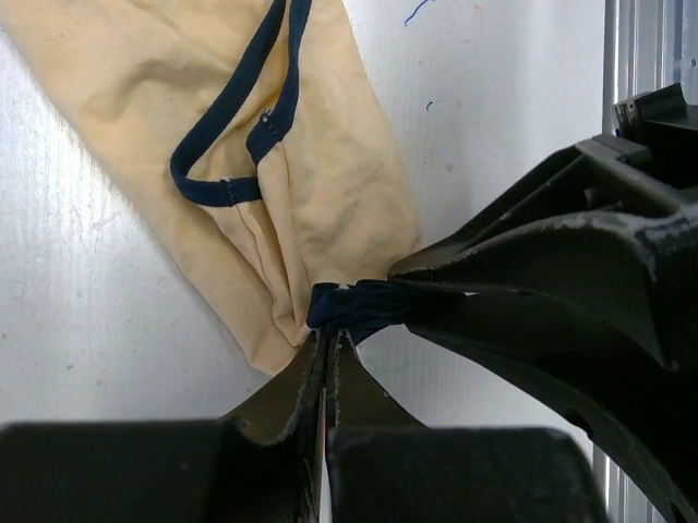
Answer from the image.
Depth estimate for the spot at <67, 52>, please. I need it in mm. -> 133 millimetres, roughly.
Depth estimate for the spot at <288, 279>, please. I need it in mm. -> 154 millimetres, roughly.
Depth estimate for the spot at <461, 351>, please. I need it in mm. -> 141 millimetres, roughly.
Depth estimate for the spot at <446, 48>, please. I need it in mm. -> 203 millimetres, roughly.
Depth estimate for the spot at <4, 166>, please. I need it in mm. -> 130 millimetres, roughly.
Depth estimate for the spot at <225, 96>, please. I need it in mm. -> 143 millimetres, roughly.
